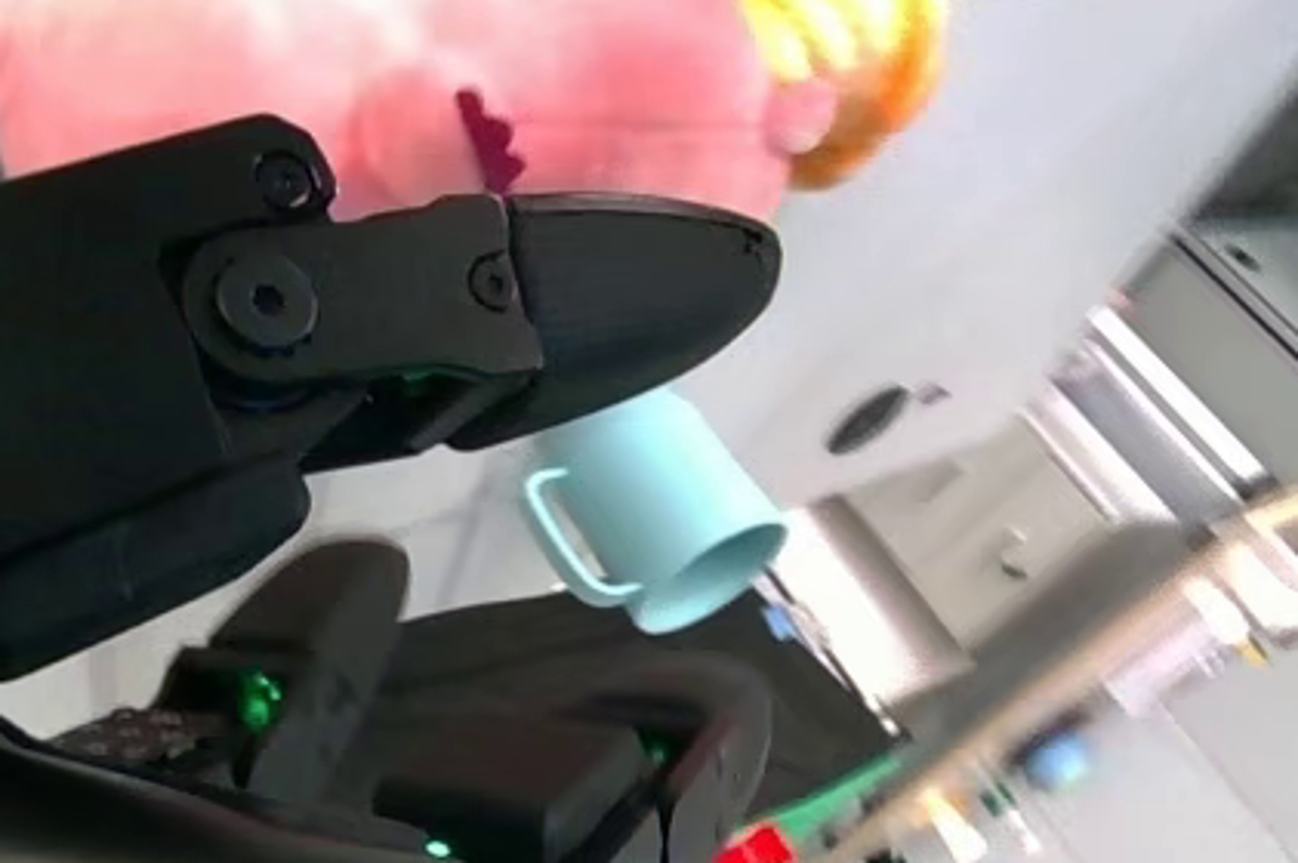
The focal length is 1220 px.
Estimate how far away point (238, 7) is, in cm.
21.5
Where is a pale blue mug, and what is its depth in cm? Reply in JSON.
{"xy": [679, 531], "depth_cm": 48.0}
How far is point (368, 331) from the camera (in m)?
0.085
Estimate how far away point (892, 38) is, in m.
0.363
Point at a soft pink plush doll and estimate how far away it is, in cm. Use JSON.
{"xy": [538, 38], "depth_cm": 22.8}
